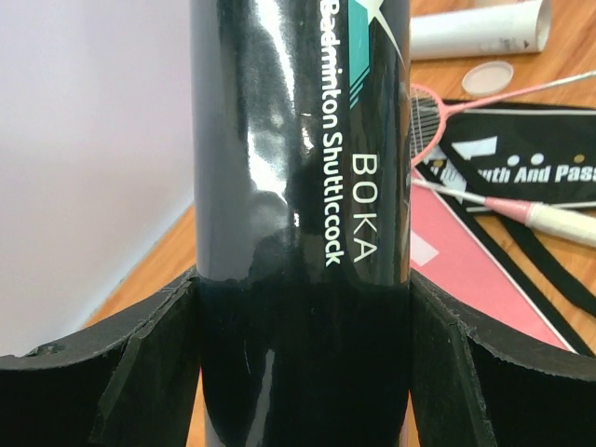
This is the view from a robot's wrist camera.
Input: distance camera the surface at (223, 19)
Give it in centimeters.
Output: approx. 10.0 centimeters
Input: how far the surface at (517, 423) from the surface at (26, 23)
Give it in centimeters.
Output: approx. 66.9 centimeters
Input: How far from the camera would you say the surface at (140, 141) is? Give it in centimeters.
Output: approx. 65.9 centimeters
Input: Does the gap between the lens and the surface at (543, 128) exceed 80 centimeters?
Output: nope
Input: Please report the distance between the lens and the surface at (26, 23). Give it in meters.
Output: approx. 0.527 meters
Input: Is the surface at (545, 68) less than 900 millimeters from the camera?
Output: yep
